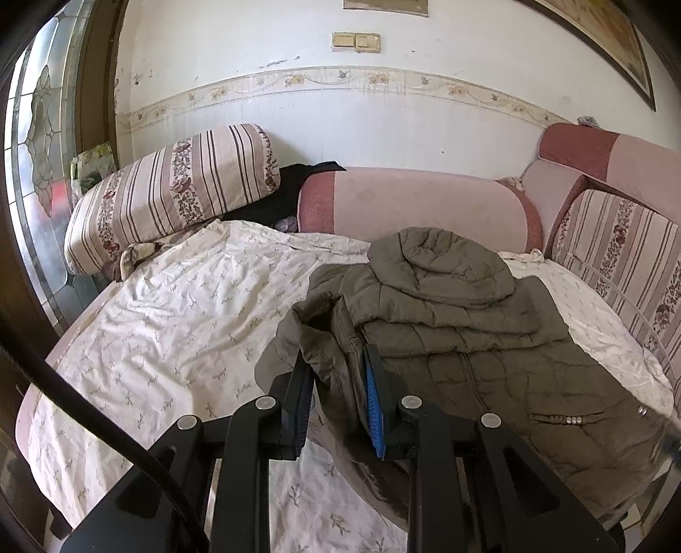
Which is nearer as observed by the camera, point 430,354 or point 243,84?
point 430,354

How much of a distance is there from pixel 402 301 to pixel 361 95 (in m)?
0.79

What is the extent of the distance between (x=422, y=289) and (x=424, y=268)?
2.54 inches

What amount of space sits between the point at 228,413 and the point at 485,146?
1.16 metres

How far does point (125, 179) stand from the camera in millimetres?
587

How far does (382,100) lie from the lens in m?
0.77

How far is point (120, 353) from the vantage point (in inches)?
13.29

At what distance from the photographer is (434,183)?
72.8 cm

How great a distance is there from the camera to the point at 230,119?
0.79m

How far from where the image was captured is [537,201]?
748 millimetres

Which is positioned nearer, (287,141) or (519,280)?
(519,280)

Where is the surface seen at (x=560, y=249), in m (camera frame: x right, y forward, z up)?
(0.758, 0.654, 0.123)

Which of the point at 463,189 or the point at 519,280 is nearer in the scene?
the point at 519,280

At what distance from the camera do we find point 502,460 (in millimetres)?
47

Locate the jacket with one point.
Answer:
(460, 323)

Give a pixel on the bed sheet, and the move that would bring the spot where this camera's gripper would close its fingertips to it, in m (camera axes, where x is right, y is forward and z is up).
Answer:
(170,323), offset (-0.320, 0.290, -0.039)

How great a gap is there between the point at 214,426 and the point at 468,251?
52.6 cm

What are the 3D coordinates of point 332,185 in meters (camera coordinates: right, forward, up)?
(-0.021, 0.724, 0.290)

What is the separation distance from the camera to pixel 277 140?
0.84 meters
